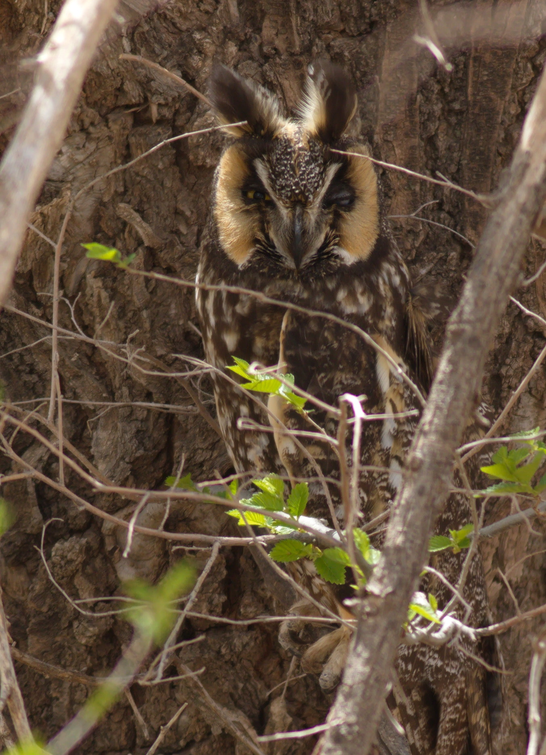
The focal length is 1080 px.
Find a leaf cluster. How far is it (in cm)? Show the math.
Pixel: (267, 382)
Opposite edges: (232, 364), (304, 402)
Span in pixels = sqrt((304 - 232)**2 + (402 - 364)**2) = 81 px
Real span ~ 4.1 cm
Depth = focal length * real span / span in pixels = 1080 * 4.1 / 81 = 54.7 cm
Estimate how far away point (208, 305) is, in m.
0.762
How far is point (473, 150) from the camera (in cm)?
78.4
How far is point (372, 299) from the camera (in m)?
0.743
